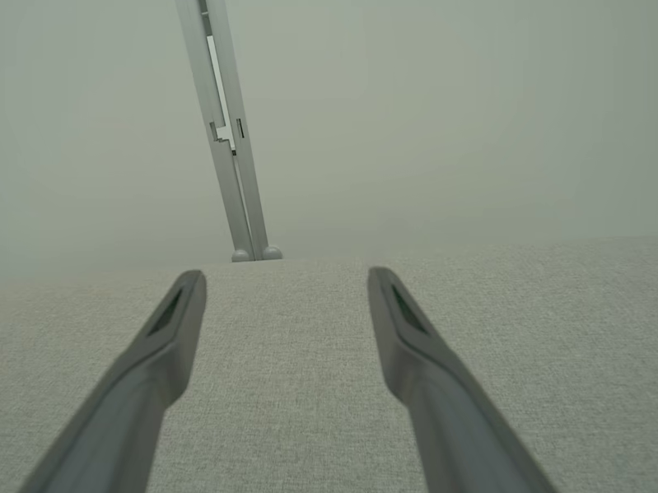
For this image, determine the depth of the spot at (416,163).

74.8 centimeters.

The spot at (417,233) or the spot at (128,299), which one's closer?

The spot at (128,299).

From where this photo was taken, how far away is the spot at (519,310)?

35.1 centimeters.

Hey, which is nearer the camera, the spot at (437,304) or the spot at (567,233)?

The spot at (437,304).

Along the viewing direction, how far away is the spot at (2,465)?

23.6 centimeters.

